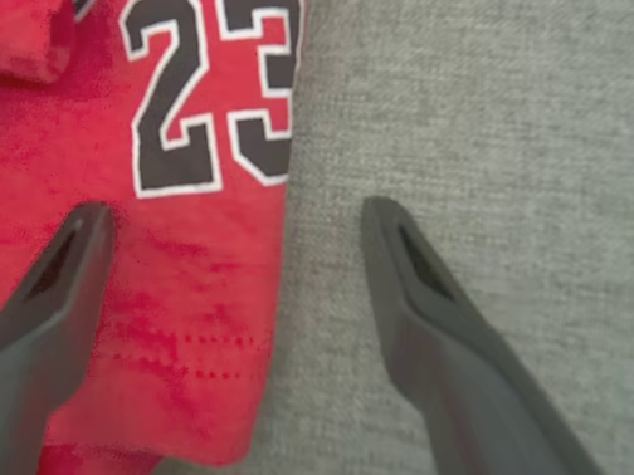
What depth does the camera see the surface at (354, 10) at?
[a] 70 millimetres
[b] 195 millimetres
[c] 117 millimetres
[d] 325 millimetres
c

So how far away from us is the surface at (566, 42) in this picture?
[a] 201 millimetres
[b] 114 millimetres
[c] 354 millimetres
b

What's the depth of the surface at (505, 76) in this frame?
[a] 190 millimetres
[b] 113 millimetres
b

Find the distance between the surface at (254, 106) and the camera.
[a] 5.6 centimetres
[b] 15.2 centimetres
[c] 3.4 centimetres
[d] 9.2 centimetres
d

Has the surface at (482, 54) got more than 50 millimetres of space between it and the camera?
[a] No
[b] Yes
b

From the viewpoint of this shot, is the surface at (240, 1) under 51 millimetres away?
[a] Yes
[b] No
b

